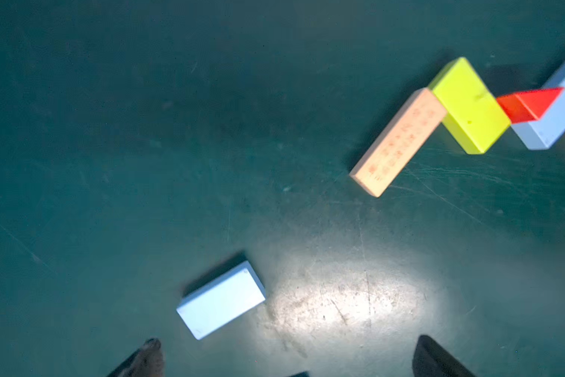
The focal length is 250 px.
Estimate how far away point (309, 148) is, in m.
0.190
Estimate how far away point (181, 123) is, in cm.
18.2
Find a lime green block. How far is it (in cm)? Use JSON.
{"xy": [475, 121], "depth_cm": 18.2}
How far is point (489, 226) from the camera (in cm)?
21.0
